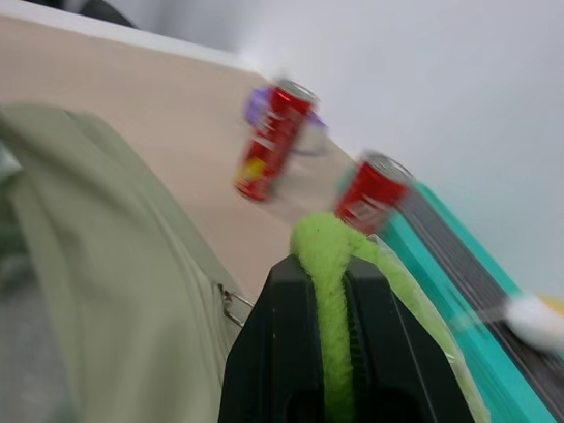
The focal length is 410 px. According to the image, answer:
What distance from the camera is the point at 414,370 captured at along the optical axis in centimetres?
6.0

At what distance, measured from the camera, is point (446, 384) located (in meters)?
0.060

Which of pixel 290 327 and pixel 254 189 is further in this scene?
pixel 254 189

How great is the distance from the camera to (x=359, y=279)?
7.5 cm

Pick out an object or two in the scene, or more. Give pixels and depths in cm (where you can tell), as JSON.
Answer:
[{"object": "small metal ring", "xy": [229, 305]}, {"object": "green plush keychain", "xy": [330, 278], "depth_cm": 7.8}]

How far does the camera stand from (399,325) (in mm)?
67

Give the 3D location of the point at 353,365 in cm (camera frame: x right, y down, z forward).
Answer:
(1.2, 2.5, 6.6)

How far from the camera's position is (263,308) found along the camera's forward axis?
7.3 centimetres

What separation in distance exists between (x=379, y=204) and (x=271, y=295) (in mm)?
314

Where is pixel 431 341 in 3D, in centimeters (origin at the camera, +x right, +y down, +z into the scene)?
(2.4, 2.1, 6.6)

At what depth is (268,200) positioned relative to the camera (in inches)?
19.87

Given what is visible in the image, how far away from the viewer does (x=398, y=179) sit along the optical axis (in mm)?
370

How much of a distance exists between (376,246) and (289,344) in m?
0.045

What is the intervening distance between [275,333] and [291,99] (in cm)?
36.4

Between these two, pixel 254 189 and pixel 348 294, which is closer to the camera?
pixel 348 294

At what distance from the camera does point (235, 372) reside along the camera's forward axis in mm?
62
